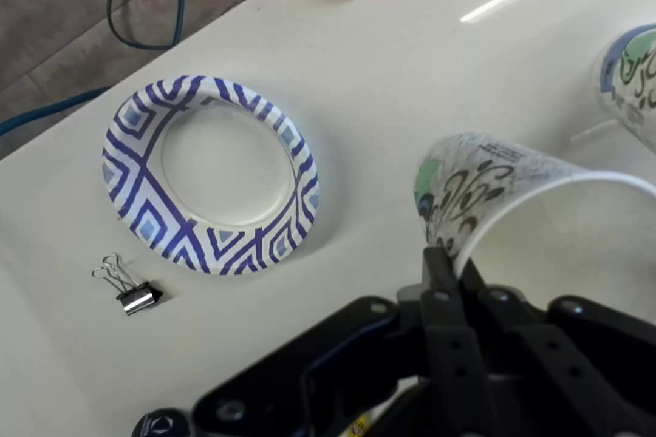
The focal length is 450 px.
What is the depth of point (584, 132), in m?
0.327
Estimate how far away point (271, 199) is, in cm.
35.2
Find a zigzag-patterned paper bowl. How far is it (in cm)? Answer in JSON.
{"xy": [220, 249], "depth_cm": 35.2}
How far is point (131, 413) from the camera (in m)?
0.483
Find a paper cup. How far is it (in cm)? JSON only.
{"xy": [565, 229], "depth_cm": 18.9}
